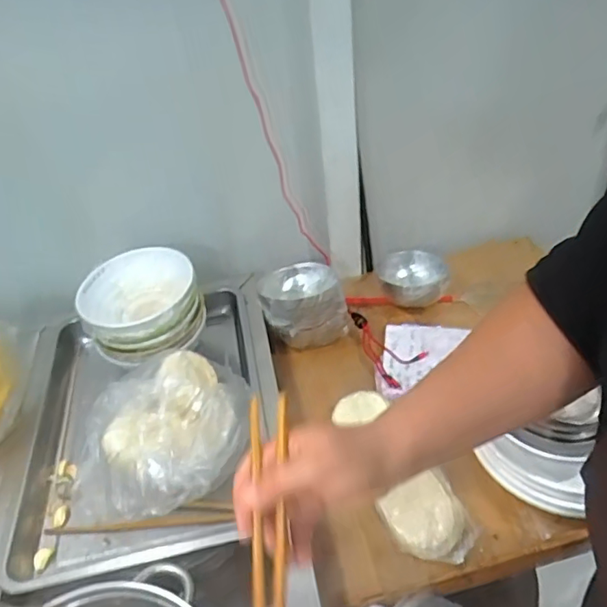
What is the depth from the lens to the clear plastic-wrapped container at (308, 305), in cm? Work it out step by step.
Edge pixels: (292, 264), (316, 347)
Real span across the line of sight ≈ 15.2 cm
Apparent span = √((316 - 292)² + (347 - 264)²) = 86 px
Focal length ≈ 550 px
Distance = focal length × real span / apparent span = 550 × 15.2 / 86 = 97.2 cm
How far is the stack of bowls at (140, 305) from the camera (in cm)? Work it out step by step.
Edge pixels: (80, 324), (199, 288)
Real span across the line of sight ≈ 20.4 cm
Apparent span = √((199 - 80)² + (324 - 288)²) = 124 px
Distance = focal length × real span / apparent span = 550 × 20.4 / 124 = 90.5 cm
